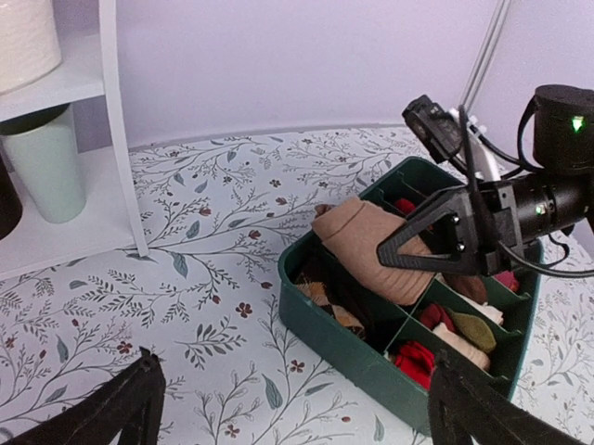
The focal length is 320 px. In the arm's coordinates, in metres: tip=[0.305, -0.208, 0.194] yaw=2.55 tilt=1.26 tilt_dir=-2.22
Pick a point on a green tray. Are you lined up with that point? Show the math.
Green tray: pixel (362, 359)
Spot straight below the gripper: (255, 438)
Error right in the picture ≈ 0.076 m
Error up in the picture ≈ 0.057 m
Picture right, in the arm's axes = (cos(yaw), sin(yaw)) = (cos(2.55), sin(2.55)) = (-0.830, 0.558)
Picture up, in the arm's axes = (-sin(yaw), cos(yaw)) = (-0.558, -0.830)
Move = error right × picture right + error up × picture up = 0.076 × (-0.830, 0.558) + 0.057 × (-0.558, -0.830) = (-0.095, -0.005) m
Goal = tip + move = (0.305, -0.208) + (-0.095, -0.005) = (0.210, -0.213) m
Distance to move = √((-0.095)² + (-0.005)²) = 0.095 m
Lined up (within 0.02 m)? 0.095 ≥ 0.02, so no
